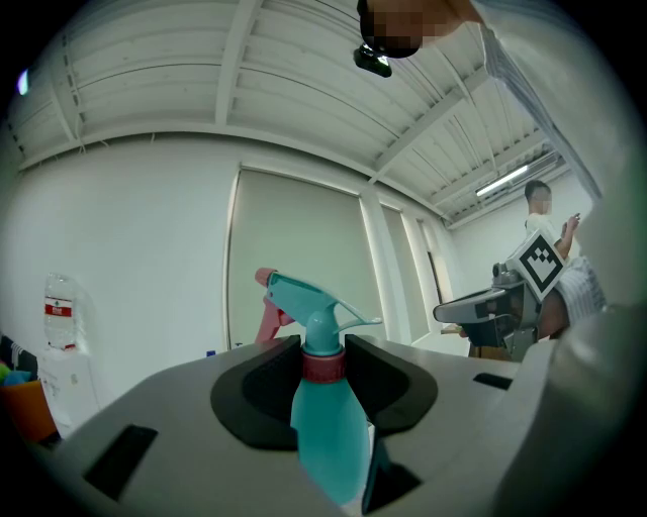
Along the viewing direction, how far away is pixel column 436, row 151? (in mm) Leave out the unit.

1612

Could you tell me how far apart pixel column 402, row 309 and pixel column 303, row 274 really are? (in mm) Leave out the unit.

1186

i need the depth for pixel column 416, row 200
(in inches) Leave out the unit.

96.2

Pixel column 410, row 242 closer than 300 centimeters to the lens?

yep

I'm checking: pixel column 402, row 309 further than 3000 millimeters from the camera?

nope

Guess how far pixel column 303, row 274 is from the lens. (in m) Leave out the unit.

1.334

